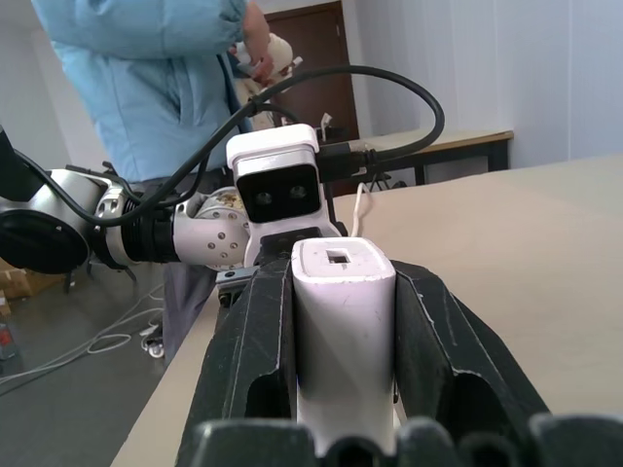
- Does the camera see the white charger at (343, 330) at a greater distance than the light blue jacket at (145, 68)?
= No
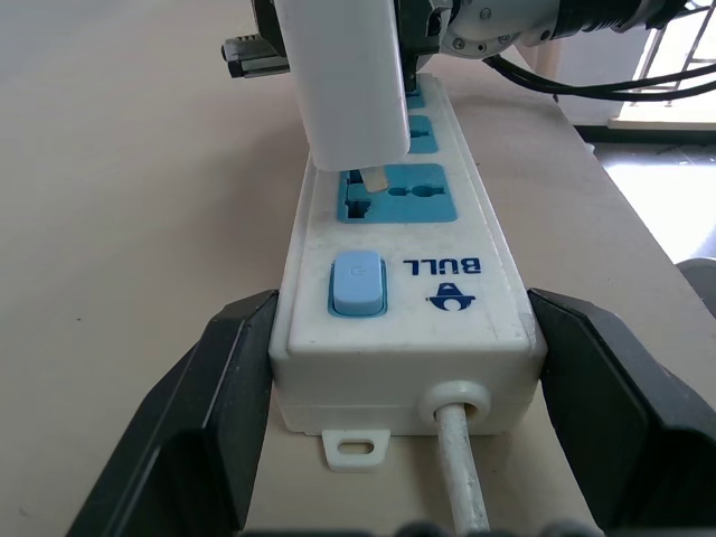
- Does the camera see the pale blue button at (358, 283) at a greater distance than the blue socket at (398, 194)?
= No
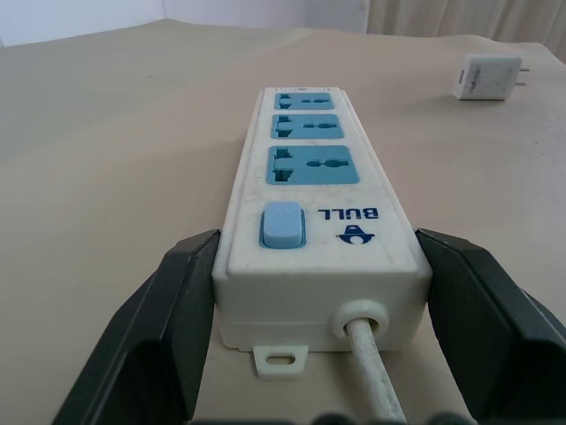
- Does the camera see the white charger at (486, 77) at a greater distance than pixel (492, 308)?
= Yes
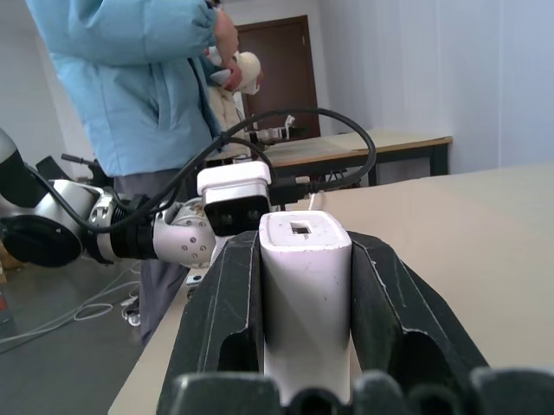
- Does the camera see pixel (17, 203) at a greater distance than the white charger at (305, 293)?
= Yes
